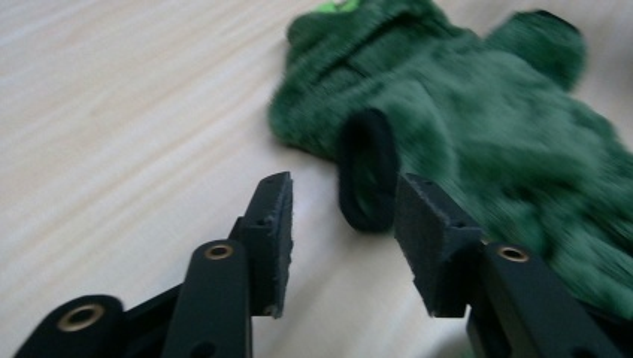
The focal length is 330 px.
How far back from the lens is the spot at pixel <97, 266> in centimetres? Answer: around 14.1 cm
how far away is the spot at pixel <569, 76> from the camera in this shot
Use centimetres. Answer: around 17.8 cm
Depth-wise, the spot at pixel <239, 29> or the spot at pixel <554, 220>: which comes first? Answer: the spot at pixel <554, 220>
